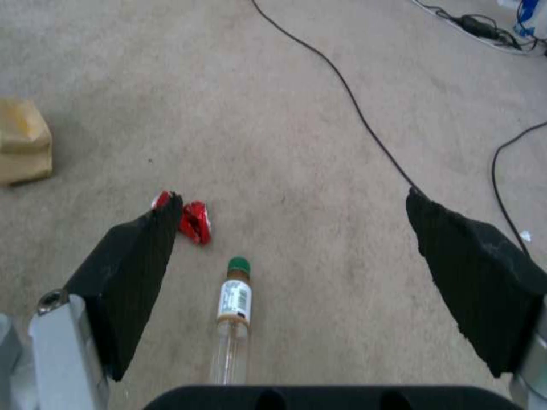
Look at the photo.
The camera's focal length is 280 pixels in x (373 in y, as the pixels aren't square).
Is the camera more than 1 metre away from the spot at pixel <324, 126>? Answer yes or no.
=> No
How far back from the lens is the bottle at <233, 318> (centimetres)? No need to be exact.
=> 42 centimetres
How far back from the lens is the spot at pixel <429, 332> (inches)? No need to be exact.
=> 20 inches
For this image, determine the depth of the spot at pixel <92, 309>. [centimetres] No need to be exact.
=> 7 centimetres
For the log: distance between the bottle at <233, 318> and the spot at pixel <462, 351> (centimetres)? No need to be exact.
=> 40 centimetres
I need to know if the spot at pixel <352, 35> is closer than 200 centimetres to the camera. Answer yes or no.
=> Yes
